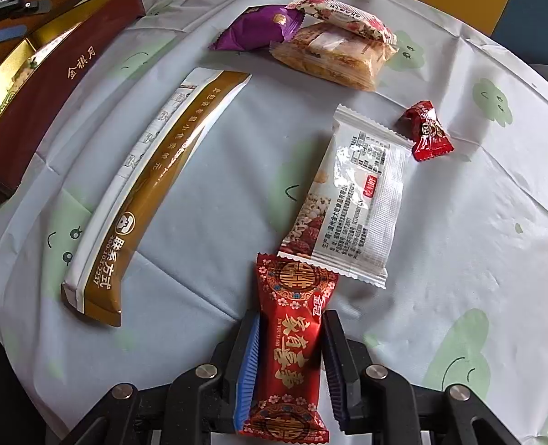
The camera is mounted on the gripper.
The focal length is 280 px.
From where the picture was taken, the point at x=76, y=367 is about 4 in away.
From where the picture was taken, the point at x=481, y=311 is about 4 in away.
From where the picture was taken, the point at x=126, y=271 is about 5 in away.
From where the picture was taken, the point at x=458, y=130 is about 6 in away.
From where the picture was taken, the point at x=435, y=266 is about 5 in away.
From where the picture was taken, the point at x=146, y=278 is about 5 in away.
